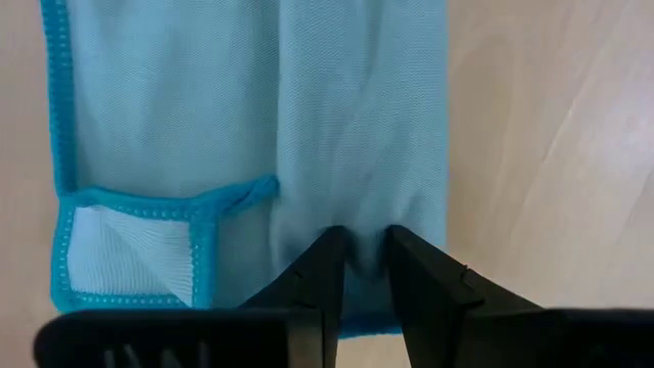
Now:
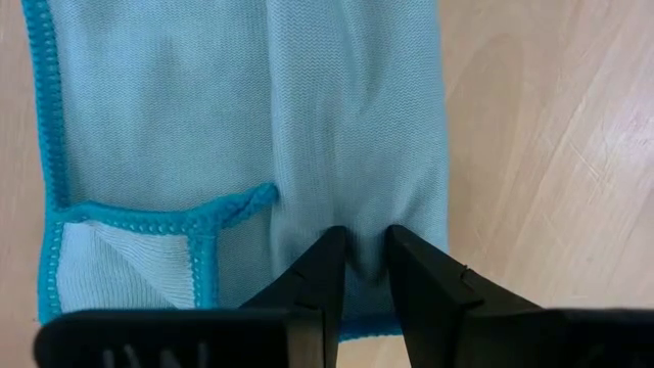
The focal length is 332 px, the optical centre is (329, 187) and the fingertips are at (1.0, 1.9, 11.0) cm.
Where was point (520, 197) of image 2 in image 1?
[512, 200]
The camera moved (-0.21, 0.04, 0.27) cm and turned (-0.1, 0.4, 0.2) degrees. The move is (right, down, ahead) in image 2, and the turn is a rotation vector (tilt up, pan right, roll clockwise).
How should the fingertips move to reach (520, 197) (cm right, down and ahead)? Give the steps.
Match in image 1: (512, 200)
Lens distortion: small
Corrected for the turn = (512, 200) rotated by (0.1, -0.4, -0.2) degrees = (509, 199)
Shift in x = 509 - 520 = -11 px
Pixels from centre = 509 - 329 = 180 px
Depth = (focal length * move right - pixels from centre * move ahead) / shift = (332 * (-0.21) - 180 * 0.27) / (-11) = (-69.72 - 48.6) / (-11) = -118.32 / (-11) = 10.8 cm
Right of the camera = (x - centre x) * depth / focal length = (520 - 329) * 10.8 / 332 = 6.2 cm
Down from the camera = (y - centre y) * depth / focal length = (197 - 187) * 10.8 / 332 = 0.3 cm
Offset = (right, down, depth) - fingertips = (6.2, 0.3, 10.8) - (1.0, 1.9, 11.0) = (5.2, -1.6, -0.2) cm
Between the fingers? no
